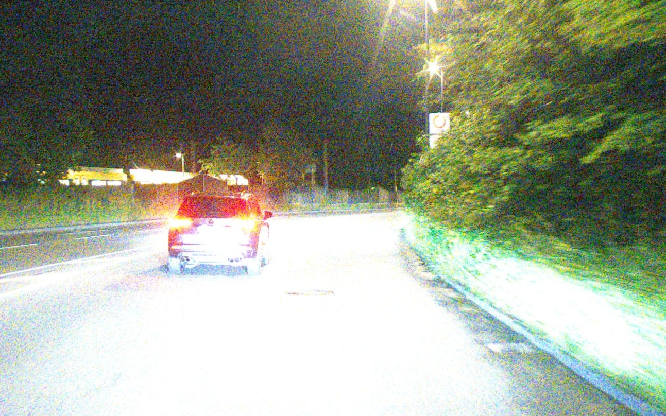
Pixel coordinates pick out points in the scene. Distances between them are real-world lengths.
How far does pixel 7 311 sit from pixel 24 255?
10839 millimetres

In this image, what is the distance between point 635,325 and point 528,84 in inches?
189

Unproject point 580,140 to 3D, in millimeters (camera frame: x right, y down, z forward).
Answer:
(3025, -794, 10354)

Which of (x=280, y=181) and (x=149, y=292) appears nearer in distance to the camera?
(x=149, y=292)

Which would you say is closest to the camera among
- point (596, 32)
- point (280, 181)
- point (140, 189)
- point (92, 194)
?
point (596, 32)

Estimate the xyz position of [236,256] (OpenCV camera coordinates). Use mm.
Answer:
(-1763, 836, 15049)

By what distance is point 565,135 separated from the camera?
30.5ft

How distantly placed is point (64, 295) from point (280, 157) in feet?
206

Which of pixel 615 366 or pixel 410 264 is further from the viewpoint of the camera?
pixel 410 264

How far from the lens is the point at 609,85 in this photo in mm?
9204

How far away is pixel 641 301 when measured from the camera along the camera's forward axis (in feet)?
20.0

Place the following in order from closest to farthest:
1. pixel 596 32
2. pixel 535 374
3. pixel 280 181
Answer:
pixel 535 374, pixel 596 32, pixel 280 181

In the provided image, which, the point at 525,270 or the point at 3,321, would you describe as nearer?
the point at 525,270

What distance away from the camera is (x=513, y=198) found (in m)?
11.2

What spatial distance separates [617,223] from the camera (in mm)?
10552

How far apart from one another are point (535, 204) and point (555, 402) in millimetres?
5324

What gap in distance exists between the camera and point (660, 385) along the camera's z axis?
5.89m

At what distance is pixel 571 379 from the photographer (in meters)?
7.33

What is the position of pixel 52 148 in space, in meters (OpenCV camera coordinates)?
(-14.41, -2.93, 42.08)

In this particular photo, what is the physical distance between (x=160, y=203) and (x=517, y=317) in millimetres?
43788

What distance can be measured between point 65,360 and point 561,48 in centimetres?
737

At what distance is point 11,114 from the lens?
37.7m

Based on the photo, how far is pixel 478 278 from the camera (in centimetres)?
1107
